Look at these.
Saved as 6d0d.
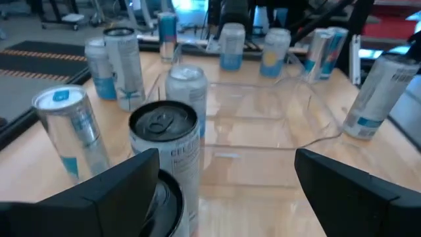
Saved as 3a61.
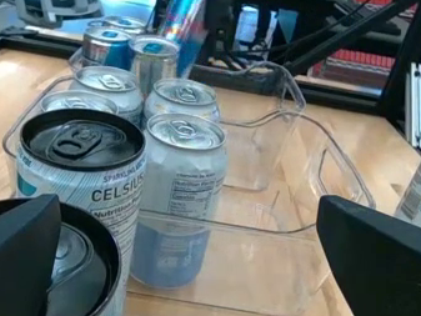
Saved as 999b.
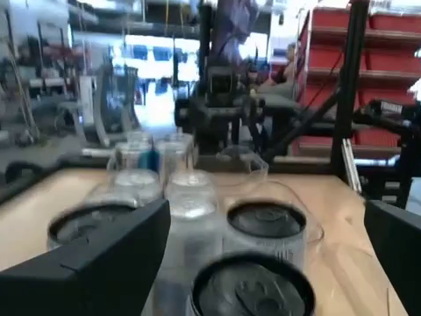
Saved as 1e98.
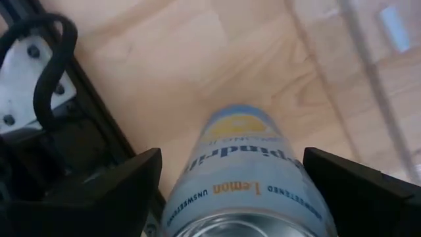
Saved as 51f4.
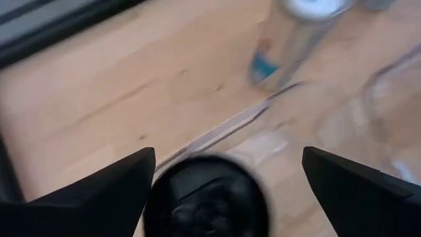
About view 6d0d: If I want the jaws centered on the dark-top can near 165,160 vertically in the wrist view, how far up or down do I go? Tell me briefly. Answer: Nudge it 2.5cm down.
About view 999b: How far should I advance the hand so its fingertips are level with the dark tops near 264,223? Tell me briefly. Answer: The dark tops near 264,223 is 6.6cm ahead.
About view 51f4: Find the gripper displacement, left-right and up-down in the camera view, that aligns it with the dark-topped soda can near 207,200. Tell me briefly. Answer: Slide 1.6cm left and 11.2cm down.
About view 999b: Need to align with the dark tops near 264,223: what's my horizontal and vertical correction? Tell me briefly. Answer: Go 0.0cm left and 4.7cm down.
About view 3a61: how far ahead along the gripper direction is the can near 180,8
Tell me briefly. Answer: About 36.0cm, forward only.
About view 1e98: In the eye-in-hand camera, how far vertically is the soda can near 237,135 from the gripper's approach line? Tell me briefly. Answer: Looks like 1.6cm up.
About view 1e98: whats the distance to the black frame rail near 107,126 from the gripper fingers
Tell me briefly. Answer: The gap is 12.2cm.
